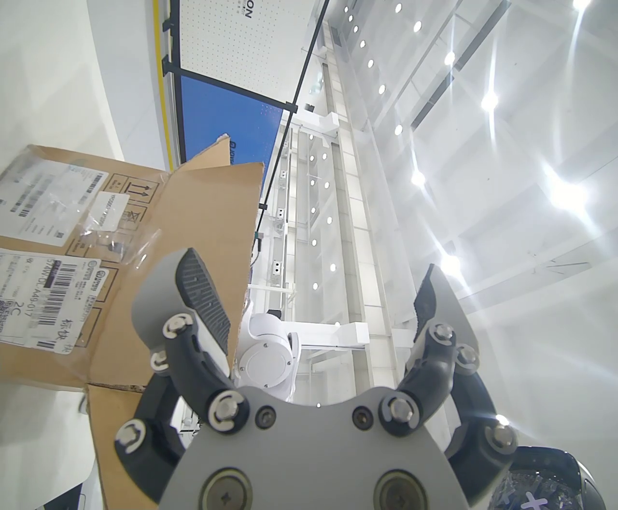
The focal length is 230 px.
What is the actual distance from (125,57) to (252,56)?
3.050 feet

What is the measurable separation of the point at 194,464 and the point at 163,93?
272.8 cm

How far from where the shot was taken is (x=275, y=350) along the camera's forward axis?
1.082ft

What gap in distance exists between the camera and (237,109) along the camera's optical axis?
2.19 meters

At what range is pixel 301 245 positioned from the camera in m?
7.54

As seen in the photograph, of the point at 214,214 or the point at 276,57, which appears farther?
the point at 276,57

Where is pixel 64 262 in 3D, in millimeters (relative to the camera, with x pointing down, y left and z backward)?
(6, 217, -185)

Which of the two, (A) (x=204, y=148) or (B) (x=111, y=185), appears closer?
(B) (x=111, y=185)

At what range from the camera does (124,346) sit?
0.17 metres

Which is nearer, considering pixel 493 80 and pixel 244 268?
pixel 244 268

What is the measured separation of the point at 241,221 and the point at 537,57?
4.64m

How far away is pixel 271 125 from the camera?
2335mm

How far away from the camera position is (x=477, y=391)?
7.3cm

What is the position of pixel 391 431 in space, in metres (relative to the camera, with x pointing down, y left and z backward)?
(0.043, -0.019, -0.055)

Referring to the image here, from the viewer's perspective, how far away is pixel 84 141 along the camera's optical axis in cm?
32.3

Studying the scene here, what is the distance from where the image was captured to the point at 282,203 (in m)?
7.33

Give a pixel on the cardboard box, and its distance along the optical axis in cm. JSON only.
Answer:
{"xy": [97, 236], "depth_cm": 20.7}

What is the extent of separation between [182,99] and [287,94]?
98.1cm
